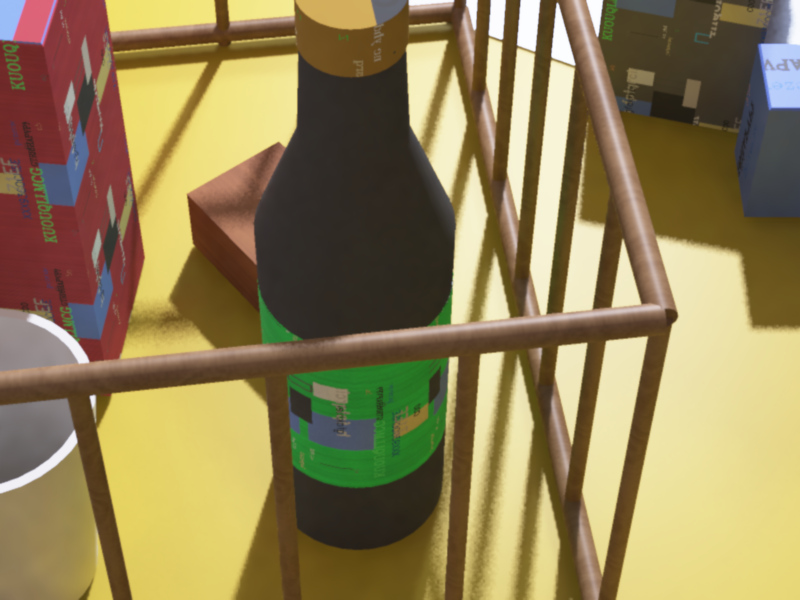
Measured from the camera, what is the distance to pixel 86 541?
1.996 ft

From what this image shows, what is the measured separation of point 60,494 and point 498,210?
0.773ft

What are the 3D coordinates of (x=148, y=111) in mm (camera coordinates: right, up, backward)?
(-104, 78, -773)

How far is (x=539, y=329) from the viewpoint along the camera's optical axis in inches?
18.88

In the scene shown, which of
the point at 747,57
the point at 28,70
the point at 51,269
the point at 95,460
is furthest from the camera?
the point at 747,57

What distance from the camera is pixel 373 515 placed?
0.627m

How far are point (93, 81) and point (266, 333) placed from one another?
10.6 cm

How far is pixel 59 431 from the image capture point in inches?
24.23

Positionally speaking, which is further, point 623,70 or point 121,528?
point 623,70

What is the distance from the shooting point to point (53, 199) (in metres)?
0.597

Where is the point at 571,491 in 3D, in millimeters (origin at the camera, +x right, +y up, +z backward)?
(59, -66, -640)

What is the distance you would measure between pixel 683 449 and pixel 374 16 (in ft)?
0.847

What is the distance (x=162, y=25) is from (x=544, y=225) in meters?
0.195

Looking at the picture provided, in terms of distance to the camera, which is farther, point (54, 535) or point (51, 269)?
point (51, 269)

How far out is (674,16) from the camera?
726 millimetres

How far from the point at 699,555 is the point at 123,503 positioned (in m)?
0.202

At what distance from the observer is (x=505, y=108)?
2.309ft

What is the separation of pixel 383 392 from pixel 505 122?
0.174 m

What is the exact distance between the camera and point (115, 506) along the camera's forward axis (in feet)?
2.149

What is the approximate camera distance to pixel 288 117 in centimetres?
77.2

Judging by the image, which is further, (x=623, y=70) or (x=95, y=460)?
(x=623, y=70)

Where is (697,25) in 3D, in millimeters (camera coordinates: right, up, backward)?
(116, 107, -727)

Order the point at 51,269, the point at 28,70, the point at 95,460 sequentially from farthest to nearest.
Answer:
1. the point at 51,269
2. the point at 28,70
3. the point at 95,460
